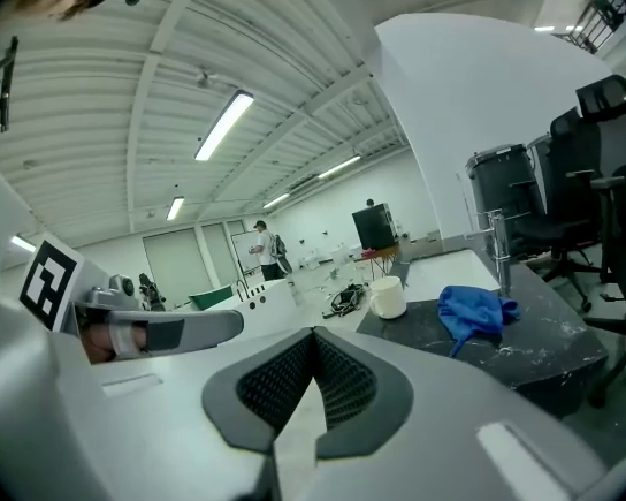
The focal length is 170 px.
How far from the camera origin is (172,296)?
4.072 metres

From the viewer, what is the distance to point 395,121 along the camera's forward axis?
8.901ft

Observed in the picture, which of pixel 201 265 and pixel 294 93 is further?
pixel 201 265

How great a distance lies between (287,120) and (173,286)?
5.067m

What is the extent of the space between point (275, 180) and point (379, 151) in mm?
3029

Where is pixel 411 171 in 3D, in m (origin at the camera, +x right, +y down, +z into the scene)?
(2.727, -2.188, 4.126)

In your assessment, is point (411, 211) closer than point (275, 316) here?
No

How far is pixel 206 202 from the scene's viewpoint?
391.5cm

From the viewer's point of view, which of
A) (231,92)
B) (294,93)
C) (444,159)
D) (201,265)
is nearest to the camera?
(444,159)

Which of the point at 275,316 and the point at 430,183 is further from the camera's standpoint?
the point at 275,316

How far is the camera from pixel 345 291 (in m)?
2.595

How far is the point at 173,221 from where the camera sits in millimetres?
4179

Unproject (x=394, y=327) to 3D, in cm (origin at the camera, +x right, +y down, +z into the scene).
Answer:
(19.9, 19.3, 38.7)

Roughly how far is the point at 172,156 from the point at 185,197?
1.669 metres

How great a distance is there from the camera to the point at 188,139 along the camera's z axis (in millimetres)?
1813

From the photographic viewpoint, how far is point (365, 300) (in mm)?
2486

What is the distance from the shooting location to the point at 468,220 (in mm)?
1073

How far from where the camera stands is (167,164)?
6.680 ft

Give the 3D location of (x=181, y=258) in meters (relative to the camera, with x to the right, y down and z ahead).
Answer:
(-3.912, 0.271, 4.455)

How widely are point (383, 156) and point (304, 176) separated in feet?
7.612

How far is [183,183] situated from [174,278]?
2932 mm

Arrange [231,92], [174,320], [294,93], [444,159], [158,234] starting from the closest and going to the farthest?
[174,320], [444,159], [231,92], [294,93], [158,234]

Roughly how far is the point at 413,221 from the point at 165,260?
282.06 inches
